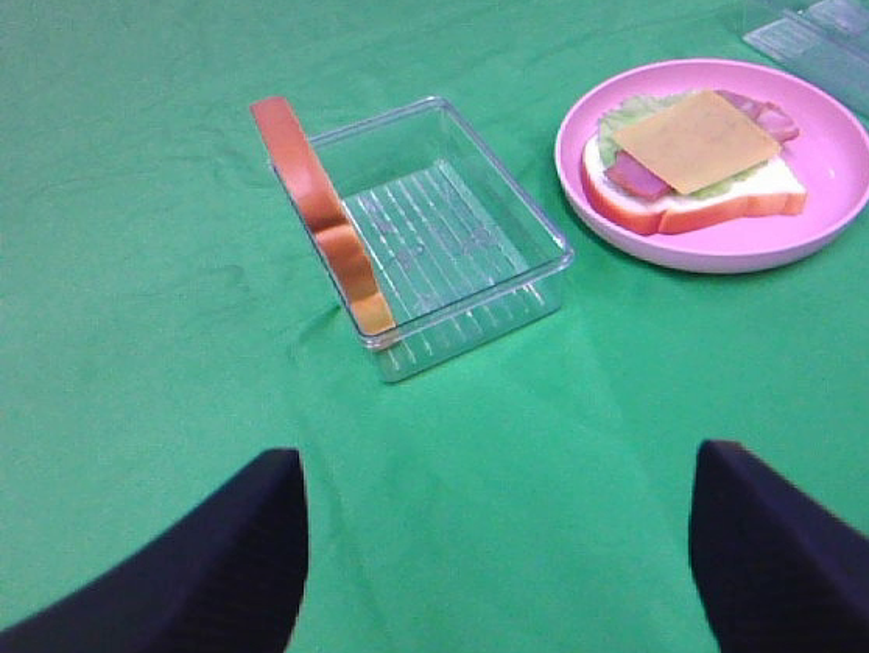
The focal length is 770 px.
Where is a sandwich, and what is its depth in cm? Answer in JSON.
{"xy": [690, 159], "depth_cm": 51.1}
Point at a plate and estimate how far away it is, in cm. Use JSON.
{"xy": [832, 155], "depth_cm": 53.7}
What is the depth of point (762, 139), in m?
0.523
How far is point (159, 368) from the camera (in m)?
0.468
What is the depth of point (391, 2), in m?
0.758
